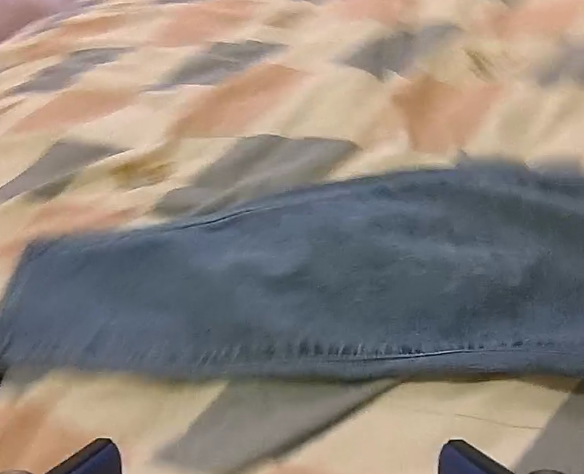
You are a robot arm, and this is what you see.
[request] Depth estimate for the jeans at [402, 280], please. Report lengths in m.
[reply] 0.415 metres.
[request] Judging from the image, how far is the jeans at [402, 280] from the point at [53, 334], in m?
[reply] 0.313 metres.
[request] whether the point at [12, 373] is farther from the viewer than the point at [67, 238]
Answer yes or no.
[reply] No.
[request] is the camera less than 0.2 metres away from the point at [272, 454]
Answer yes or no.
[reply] No.
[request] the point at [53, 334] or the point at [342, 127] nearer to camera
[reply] The point at [53, 334].
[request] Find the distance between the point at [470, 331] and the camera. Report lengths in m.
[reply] 0.385 metres.
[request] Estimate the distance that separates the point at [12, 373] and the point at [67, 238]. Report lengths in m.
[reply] 0.158 metres.
